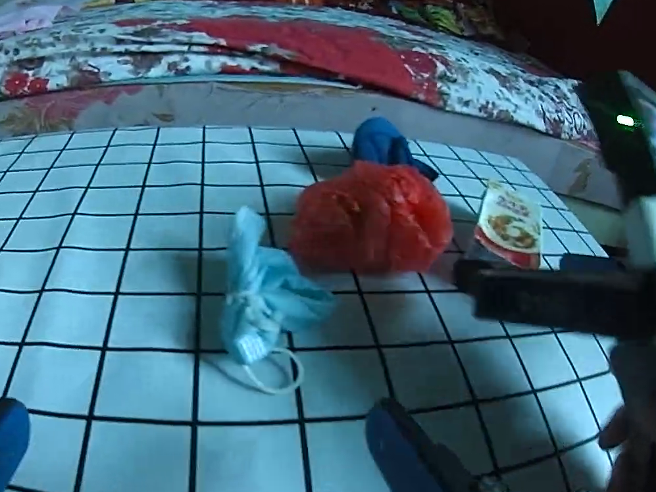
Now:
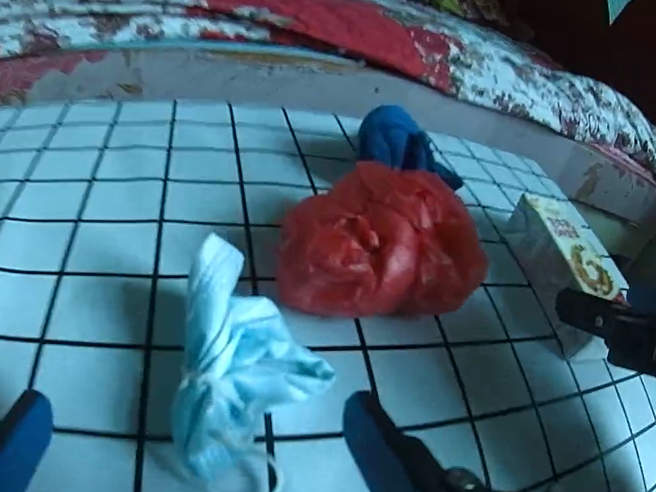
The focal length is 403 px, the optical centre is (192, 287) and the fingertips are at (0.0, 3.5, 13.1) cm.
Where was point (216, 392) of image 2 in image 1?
[251, 301]
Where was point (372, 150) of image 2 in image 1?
[362, 152]
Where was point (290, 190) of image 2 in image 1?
[301, 189]
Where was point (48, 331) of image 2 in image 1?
[121, 287]
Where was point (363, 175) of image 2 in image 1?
[352, 169]
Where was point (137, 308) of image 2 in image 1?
[189, 270]
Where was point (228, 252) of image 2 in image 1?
[255, 216]
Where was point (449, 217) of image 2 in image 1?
[418, 195]
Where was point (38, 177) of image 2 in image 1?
[98, 185]
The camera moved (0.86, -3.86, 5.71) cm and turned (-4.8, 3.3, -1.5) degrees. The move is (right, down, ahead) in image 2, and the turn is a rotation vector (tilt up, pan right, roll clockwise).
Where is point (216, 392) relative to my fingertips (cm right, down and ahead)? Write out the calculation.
Match in image 1: (251, 301)
Lens distortion: small
Without the rotation = (251, 301) rotated by (4.8, -3.3, 1.5) degrees = (228, 268)
Shift in y = 268 - 392 = -124 px
Pixels from centre = 268 - 287 = -19 px
Depth = (focal length × move down - pixels from centre × move ahead) / shift = (403 × (-3.86) - (-19) × 5.71) / (-124) = (-1555.58 - (-108.49)) / (-124) = -1447.09 / (-124) = 11.7 cm
Right of the camera = (x - centre x) × depth / focal length = (216 - 192) × 11.7 / 403 = 0.7 cm
Down from the camera = (y - centre y) × depth / focal length = (392 - 287) × 11.7 / 403 = 3.0 cm
From the fingertips = (right, down, depth) - fingertips = (0.7, 3.0, 11.7) - (0.0, 3.5, 13.1) = (0.7, -0.5, -1.4) cm
Would the fingertips close on that exact spot? yes
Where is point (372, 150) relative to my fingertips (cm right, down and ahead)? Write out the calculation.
Match in image 1: (362, 152)
Lens distortion: too large to triangulate
Depth by eye ≈ 20.7 cm
Right of the camera ≈ 10.4 cm
Down from the camera ≈ -8.0 cm
From the fingertips = (right, down, depth) - fingertips = (10.4, -8.0, 20.7) - (0.0, 3.5, 13.1) = (10.4, -11.5, 7.6) cm
Would the fingertips close on that exact spot? no
